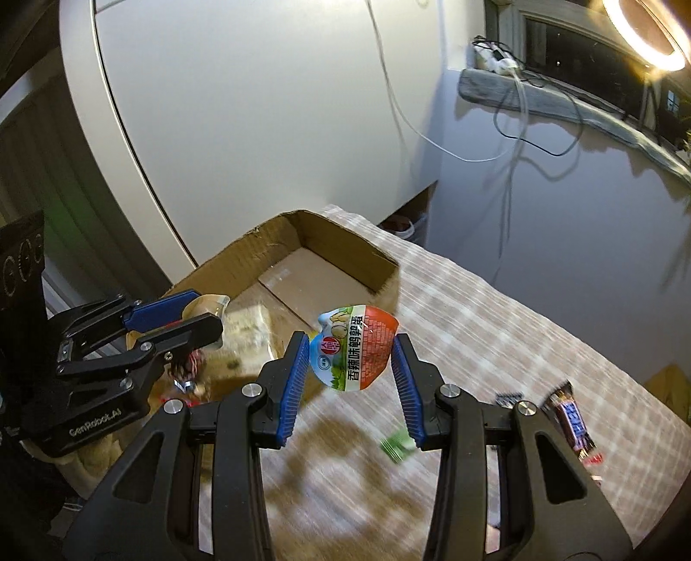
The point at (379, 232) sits 35 centimeters from the camera.
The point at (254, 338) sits 22 centimeters from the camera.
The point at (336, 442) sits 19 centimeters from the camera.
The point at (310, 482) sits 16 centimeters from the camera.
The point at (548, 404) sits 17 centimeters from the camera.
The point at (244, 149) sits 28 centimeters from the camera.
